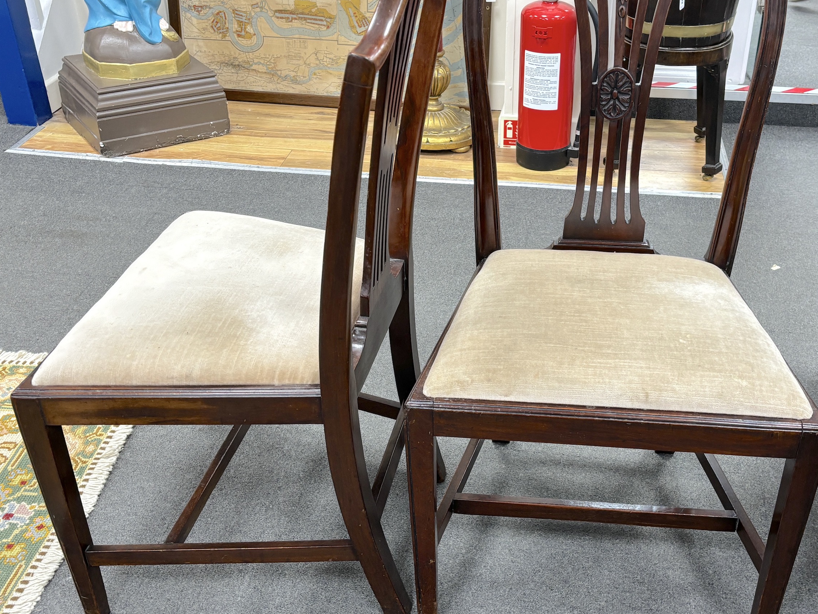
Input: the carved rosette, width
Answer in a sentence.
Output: It measures about 0.06 meters.
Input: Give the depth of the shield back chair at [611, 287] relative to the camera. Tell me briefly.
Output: Close to 2.21 meters.
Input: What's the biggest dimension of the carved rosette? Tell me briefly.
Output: Probably 0.09 meters.
